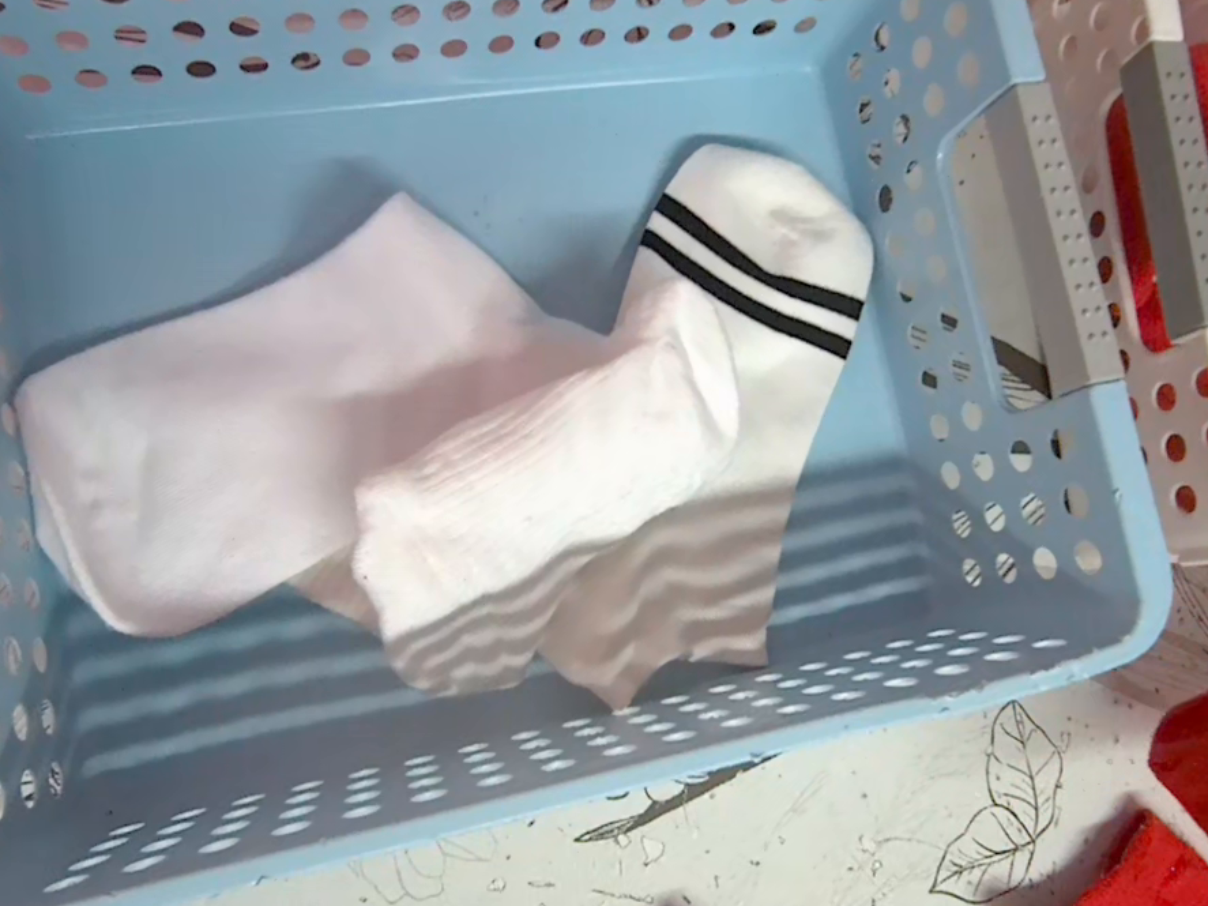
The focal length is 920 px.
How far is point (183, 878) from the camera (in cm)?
17.6
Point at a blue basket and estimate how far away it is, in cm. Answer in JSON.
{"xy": [119, 79], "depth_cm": 26.2}
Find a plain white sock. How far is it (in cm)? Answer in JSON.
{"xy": [210, 431], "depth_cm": 25.7}
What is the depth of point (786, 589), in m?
0.297
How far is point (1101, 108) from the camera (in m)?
0.288
